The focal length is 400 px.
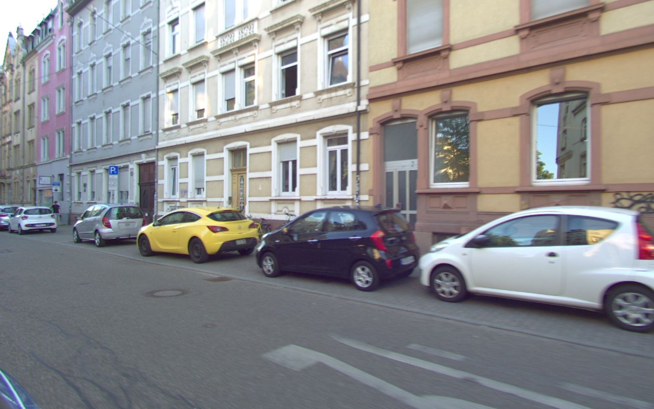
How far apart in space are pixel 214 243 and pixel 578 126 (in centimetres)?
1197

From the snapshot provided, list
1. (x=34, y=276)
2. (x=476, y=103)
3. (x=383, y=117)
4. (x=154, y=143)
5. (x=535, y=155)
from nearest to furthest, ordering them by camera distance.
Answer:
1. (x=34, y=276)
2. (x=535, y=155)
3. (x=476, y=103)
4. (x=383, y=117)
5. (x=154, y=143)

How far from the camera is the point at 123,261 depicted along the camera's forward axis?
11.3 meters

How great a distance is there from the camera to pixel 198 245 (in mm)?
10463

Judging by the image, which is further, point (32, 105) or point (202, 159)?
point (32, 105)

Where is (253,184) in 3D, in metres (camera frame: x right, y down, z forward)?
(-2.96, -0.77, 15.92)

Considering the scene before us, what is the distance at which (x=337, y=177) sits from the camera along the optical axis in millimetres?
13379

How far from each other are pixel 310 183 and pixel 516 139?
6771mm

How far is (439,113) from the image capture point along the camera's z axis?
36.0ft

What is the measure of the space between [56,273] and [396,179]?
29.3ft

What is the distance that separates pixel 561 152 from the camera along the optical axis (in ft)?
41.9

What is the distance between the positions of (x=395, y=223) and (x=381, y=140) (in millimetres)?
4850

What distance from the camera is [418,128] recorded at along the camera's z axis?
36.5 feet

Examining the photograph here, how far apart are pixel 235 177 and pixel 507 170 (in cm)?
1117

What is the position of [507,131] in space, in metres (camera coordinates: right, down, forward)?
(4.38, -1.73, 9.57)

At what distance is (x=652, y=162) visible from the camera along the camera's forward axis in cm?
785

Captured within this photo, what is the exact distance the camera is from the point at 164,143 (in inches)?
808

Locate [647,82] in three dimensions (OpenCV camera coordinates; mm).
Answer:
(6411, -2376, 7875)

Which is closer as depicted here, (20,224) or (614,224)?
(614,224)

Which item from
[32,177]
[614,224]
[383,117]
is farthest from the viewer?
[32,177]

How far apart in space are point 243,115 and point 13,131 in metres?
38.5

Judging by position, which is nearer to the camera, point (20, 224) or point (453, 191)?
point (453, 191)

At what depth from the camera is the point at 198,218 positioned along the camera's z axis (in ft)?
35.1
